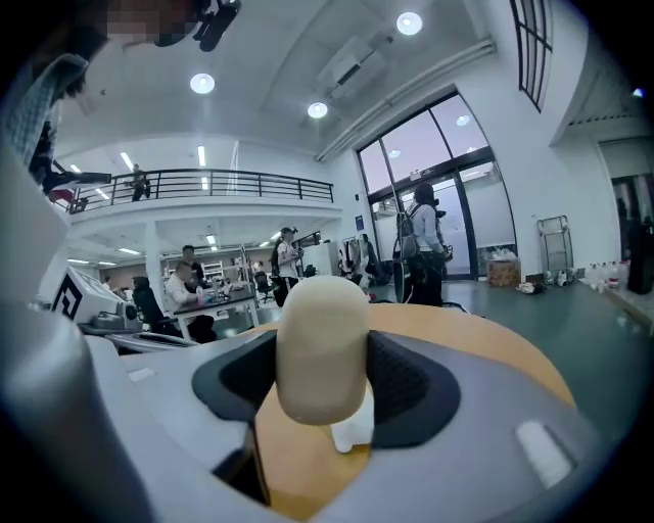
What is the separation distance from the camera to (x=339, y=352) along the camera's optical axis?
77 millimetres

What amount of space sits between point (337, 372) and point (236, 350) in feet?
0.178

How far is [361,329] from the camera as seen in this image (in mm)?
85

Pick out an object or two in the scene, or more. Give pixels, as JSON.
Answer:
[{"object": "railed balcony", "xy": [205, 187]}]

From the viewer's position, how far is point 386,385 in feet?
0.211

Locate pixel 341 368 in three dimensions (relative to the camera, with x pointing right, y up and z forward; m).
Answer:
(0.008, -0.061, 0.076)

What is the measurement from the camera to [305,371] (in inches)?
2.86

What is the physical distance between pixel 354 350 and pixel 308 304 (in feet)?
0.123

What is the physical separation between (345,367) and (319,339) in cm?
2.3

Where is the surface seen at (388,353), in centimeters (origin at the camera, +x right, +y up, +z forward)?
(3.0, -4.6, 6.6)

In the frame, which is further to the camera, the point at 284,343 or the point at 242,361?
the point at 284,343

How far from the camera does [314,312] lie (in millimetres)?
81

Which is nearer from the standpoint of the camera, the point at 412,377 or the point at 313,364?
the point at 412,377

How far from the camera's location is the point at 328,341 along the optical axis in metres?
0.078

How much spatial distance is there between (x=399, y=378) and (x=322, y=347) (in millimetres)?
41

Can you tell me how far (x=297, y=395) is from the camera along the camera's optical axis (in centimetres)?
6.9

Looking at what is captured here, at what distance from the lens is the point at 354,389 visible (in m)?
0.077
